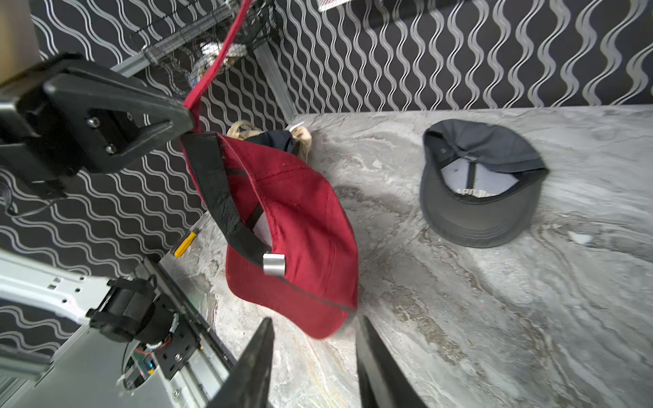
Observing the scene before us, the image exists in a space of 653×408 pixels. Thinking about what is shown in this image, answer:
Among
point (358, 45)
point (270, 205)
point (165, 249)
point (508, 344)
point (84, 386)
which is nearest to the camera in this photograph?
point (270, 205)

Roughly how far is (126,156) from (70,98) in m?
0.05

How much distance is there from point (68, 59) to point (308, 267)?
251mm

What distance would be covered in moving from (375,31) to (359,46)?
0.197 feet

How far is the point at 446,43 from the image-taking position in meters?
0.54

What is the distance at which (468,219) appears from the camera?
384 mm

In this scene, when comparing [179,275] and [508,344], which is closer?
[508,344]

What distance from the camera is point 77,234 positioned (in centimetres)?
57.2

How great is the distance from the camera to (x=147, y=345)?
45.2 centimetres

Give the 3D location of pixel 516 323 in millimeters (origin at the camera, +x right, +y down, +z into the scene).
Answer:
(252, 146, 287)

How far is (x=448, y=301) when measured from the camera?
0.33 meters

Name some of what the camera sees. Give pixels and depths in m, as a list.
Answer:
- baseball cap [304,212]: 0.258 m
- silver metal buckle [273,264]: 0.237 m

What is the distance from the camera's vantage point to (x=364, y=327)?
86mm

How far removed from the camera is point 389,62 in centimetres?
63.5

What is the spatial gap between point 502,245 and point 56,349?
101.2 cm

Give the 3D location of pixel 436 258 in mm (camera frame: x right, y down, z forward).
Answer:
(199, 90, 376)

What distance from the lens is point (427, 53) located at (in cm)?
57.0

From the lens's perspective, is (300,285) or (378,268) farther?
(378,268)
